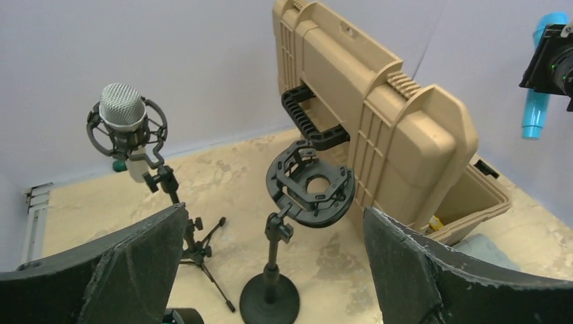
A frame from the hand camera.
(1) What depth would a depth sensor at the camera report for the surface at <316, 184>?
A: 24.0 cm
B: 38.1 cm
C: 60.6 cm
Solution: B
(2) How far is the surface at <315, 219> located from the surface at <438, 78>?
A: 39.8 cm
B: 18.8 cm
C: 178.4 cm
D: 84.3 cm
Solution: D
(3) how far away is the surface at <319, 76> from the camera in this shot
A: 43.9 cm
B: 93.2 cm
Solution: A
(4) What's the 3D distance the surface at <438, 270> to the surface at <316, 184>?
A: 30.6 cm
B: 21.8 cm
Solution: A
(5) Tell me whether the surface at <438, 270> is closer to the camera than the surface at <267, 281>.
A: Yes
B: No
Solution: A
